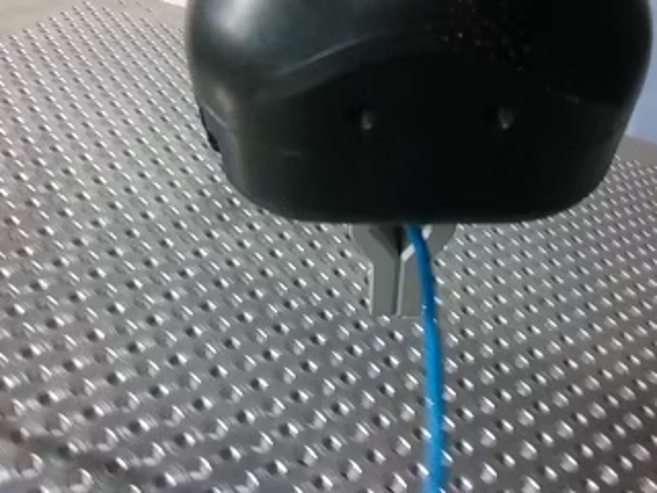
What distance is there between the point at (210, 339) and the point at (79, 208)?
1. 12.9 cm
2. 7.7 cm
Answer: 1
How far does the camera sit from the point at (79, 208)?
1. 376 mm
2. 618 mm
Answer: 1
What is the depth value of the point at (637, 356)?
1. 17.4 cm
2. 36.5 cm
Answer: 2
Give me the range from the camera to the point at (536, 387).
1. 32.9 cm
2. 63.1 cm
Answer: 1
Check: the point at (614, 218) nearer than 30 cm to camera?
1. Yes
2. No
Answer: 2
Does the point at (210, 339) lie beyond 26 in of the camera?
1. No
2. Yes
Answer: 1
